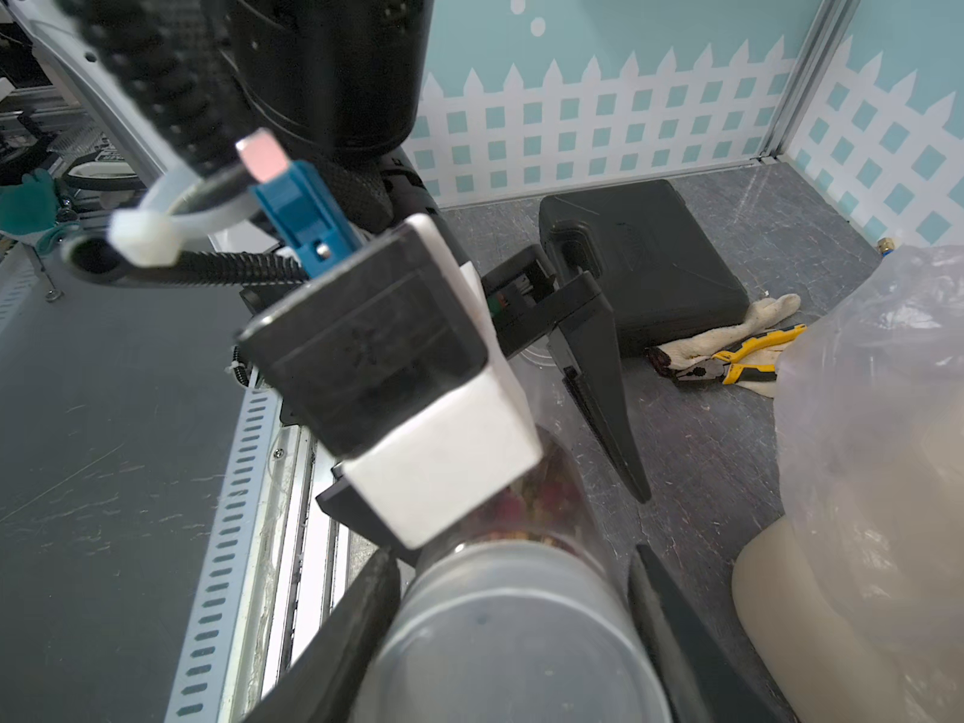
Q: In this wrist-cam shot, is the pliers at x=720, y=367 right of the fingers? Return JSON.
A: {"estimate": true}
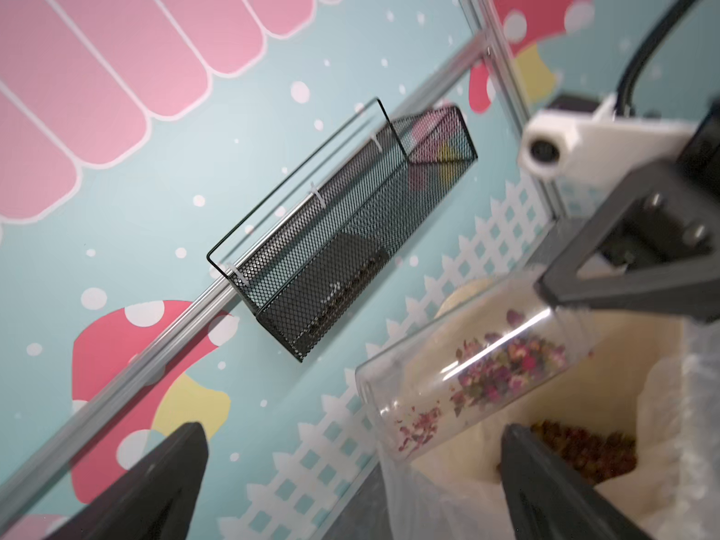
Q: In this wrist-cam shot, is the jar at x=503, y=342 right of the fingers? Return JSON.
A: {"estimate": true}
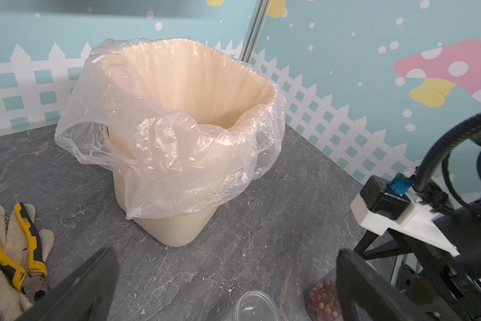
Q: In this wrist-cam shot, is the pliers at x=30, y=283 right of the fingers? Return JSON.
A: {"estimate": false}
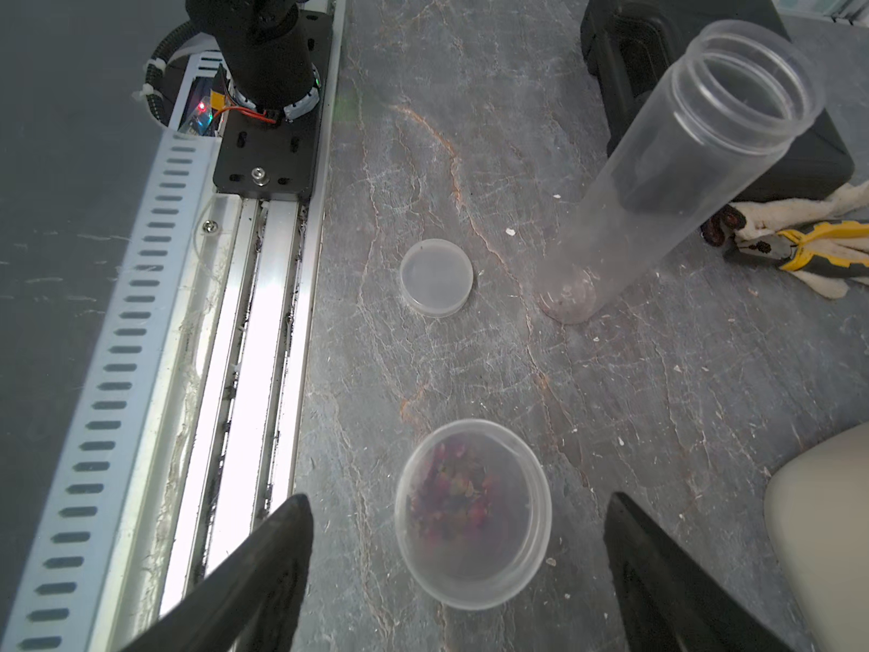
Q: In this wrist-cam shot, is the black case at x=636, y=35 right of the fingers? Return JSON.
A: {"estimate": true}
